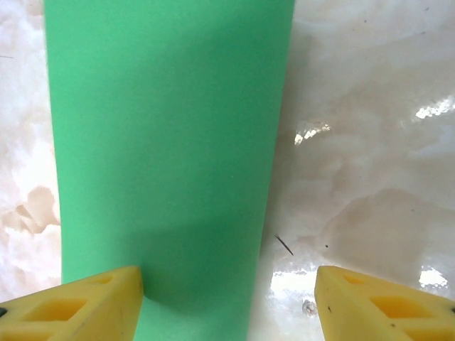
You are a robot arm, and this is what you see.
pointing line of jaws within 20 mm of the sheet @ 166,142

no

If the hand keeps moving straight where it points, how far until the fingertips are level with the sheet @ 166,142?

Roughly 2.1 cm.

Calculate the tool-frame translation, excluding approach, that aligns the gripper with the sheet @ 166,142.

Left: 2.1 cm, up: 4.1 cm.

